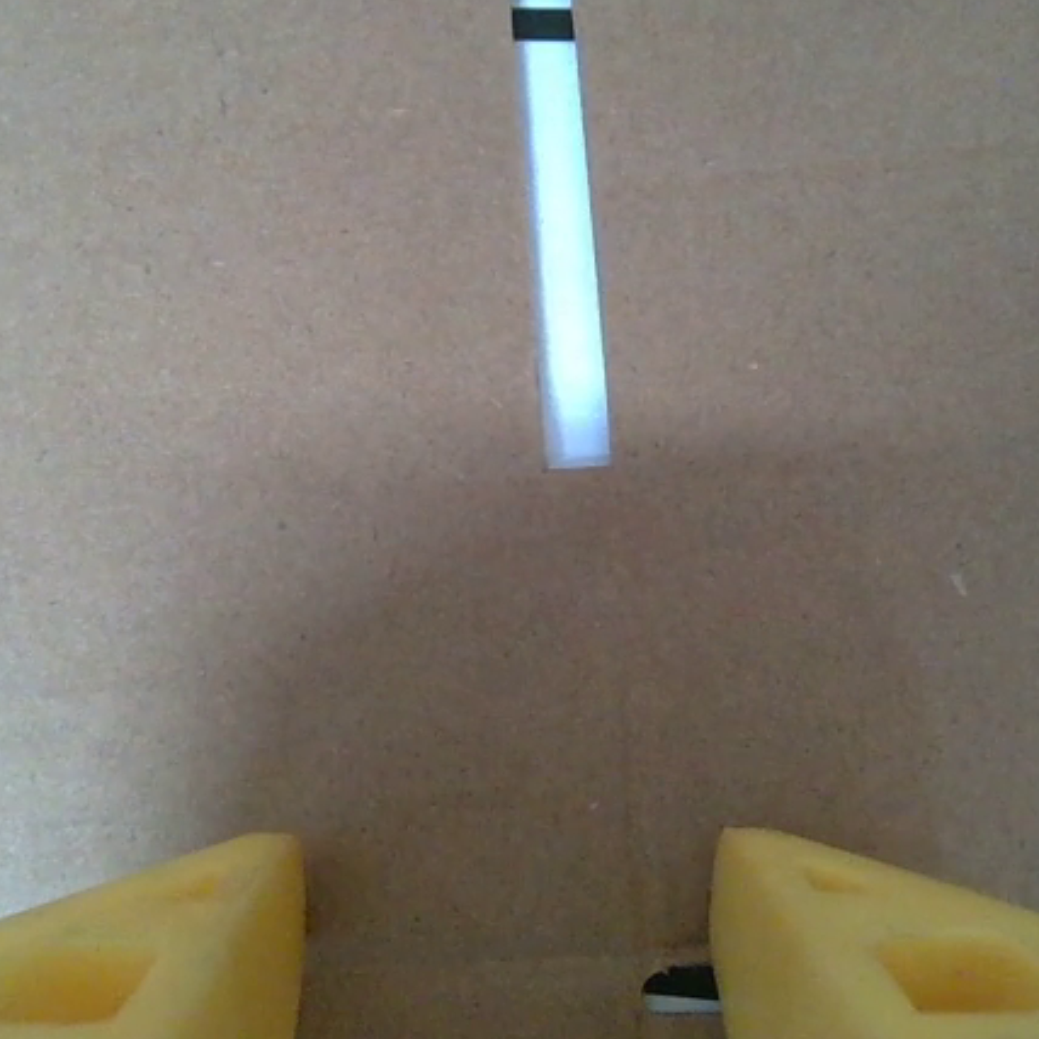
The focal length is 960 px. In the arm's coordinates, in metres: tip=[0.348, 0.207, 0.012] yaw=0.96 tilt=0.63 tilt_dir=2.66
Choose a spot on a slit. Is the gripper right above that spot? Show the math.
Slit: pixel (559, 209)
Going straight down, the gripper lands at: (514, 880)
Gap right in the picture: about 0.006 m
Gap up in the picture: about 0.068 m
Picture right, in the arm's axes = (cos(yaw), sin(yaw)) = (cos(0.96), sin(0.96)) = (0.574, 0.819)
Picture up, in the arm's axes = (-sin(yaw), cos(yaw)) = (-0.819, 0.574)
Move = gap right * picture right + gap up * picture up = 0.006 * (0.574, 0.819) + 0.068 * (-0.819, 0.574) = (-0.052, 0.044) m
New position = tip + move = (0.348, 0.207) + (-0.052, 0.044) = (0.296, 0.251) m
Length of the move = sqrt((-0.052)^2 + 0.044^2) = 0.068 m
Lined up (within 0.02 m)? 0.068 >= 0.02, so no
